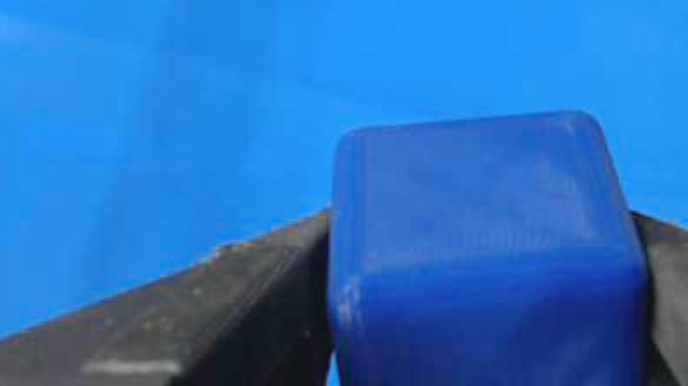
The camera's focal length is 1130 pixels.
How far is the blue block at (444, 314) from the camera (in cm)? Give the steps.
Physical size ~ 3.3 cm
Endpoints: (331, 325), (646, 297)
Size in the image = sqrt((646 - 331)**2 + (325 - 297)**2) = 316 px
Depth = focal length * physical size / size in the image = 1130 * 3.3 / 316 = 11.8 cm
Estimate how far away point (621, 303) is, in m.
0.117
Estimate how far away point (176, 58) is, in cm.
54.8
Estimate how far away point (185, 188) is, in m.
0.508
